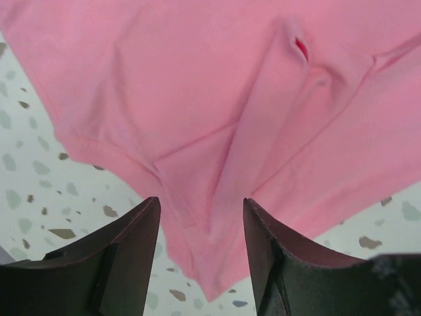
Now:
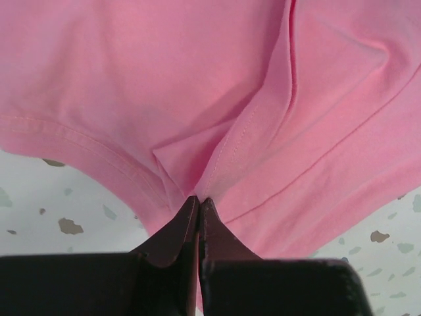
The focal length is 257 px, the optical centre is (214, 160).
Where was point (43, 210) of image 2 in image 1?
[94, 199]
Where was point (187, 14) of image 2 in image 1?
[167, 67]
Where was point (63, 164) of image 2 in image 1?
[103, 168]
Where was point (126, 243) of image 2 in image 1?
hidden
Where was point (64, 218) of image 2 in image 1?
[106, 205]
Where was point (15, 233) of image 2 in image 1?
[80, 213]
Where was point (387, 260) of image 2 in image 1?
hidden
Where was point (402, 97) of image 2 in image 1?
[354, 108]
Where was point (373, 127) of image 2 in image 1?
[330, 136]
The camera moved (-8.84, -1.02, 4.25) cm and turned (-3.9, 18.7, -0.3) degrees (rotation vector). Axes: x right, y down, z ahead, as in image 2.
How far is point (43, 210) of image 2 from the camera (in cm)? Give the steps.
Match in image 1: (94, 199)
Lens distortion: small
Corrected for the turn = (94, 199) rotated by (3.9, -18.7, 0.3) degrees = (-30, 188)
Disparity in x = -30 - 43 = -73 px
Pixels from centre = -30 - 214 = -244 px
Depth = (focal length * move right - pixels from centre * move ahead) / disparity = (257 * (-8.84) - (-244) * 4.25) / (-73) = (-2271.88 - (-1037)) / (-73) = -1234.88 / (-73) = 16.9 cm
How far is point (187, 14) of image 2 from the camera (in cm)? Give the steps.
Match in image 1: (167, 67)
Lens distortion: small
Corrected for the turn = (167, 67) rotated by (3.9, -18.7, 0.3) degrees = (69, 33)
Disparity in x = 69 - 187 = -118 px
Pixels from centre = 69 - 214 = -145 px
Depth = (focal length * move right - pixels from centre * move ahead) / disparity = (257 * (-8.84) - (-145) * 4.25) / (-118) = (-2271.88 - (-616.25)) / (-118) = -1655.63 / (-118) = 14.0 cm
